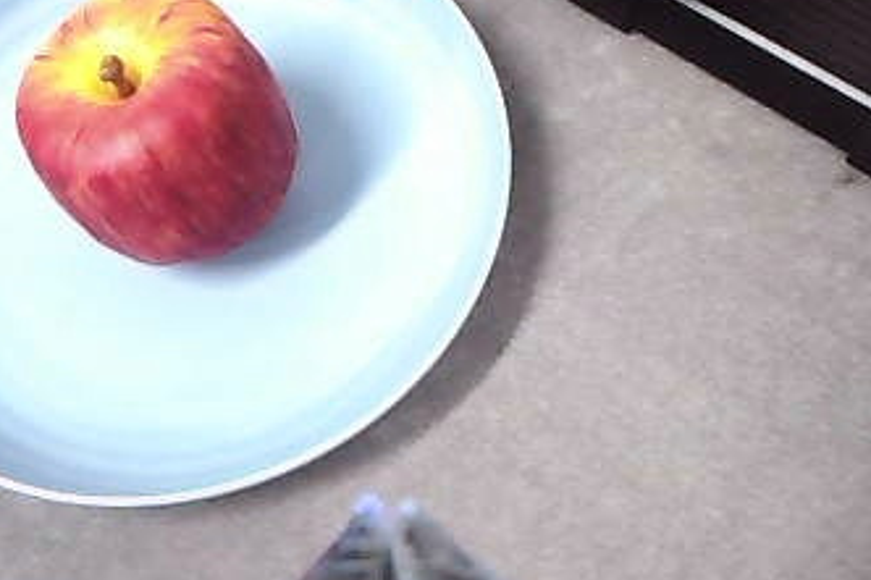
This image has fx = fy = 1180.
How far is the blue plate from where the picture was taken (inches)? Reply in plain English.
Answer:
Estimated at 13.4 in.
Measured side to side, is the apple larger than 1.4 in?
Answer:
Yes
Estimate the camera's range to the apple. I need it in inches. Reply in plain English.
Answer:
Somewhere near 11.6 in.
